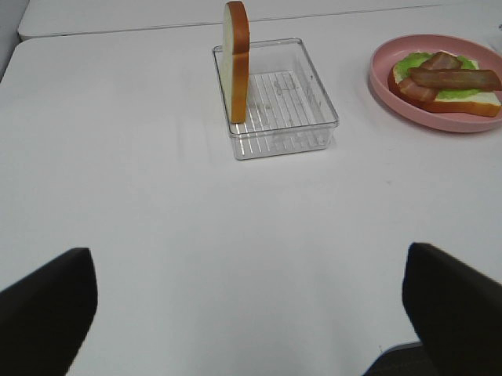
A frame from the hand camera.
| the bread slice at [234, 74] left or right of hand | left |
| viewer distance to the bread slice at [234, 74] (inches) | 19 |
